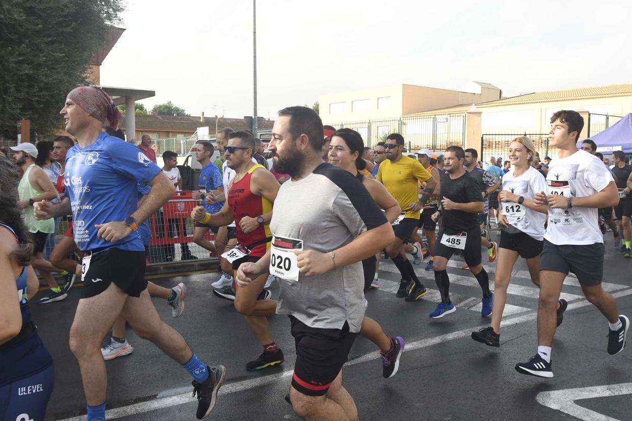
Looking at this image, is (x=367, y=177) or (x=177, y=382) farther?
(x=367, y=177)

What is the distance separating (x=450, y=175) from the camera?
6.90 m

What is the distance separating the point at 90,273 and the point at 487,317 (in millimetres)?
4493

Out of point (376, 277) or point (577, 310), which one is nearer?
point (577, 310)

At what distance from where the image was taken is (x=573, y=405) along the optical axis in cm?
412

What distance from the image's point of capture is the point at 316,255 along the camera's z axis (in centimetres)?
260

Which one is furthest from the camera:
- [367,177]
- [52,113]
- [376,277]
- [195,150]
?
[52,113]

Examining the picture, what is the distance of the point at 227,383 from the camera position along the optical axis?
4.61 metres

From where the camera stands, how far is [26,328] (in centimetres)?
231

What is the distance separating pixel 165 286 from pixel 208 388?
4655 mm

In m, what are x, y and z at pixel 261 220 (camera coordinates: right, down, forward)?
(-0.44, 0.09, 4.72)

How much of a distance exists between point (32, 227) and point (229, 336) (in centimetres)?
319

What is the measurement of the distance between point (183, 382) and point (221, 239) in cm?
298

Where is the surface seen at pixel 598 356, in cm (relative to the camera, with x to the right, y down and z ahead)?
(251, 130, 516)

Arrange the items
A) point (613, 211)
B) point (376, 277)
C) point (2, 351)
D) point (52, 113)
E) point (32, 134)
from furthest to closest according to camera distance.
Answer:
1. point (32, 134)
2. point (52, 113)
3. point (613, 211)
4. point (376, 277)
5. point (2, 351)

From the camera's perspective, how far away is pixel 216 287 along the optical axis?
7593 mm

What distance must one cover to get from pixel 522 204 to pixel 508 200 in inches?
5.7

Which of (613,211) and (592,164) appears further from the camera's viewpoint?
(613,211)

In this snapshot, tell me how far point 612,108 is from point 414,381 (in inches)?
2063

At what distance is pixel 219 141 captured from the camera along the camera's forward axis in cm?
858

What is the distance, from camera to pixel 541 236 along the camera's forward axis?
18.8 ft

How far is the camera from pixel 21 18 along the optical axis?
43.4ft

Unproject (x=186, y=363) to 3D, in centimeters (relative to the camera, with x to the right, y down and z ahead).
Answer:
(-85, 101, 387)
